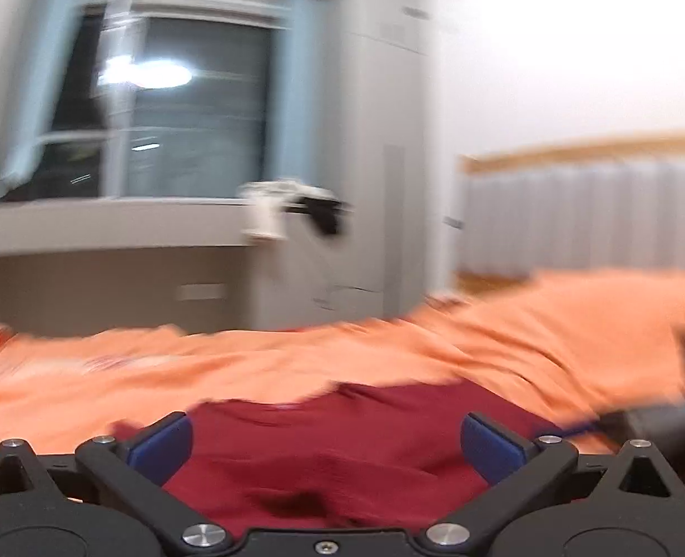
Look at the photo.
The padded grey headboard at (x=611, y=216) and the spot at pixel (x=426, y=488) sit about 1.27 m from each other.
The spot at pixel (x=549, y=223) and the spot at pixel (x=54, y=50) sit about 2.58 m from each other.
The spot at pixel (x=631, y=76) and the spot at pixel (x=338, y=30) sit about 1.63 m from each other.
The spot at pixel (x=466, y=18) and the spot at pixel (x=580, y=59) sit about 0.84 m from each other.
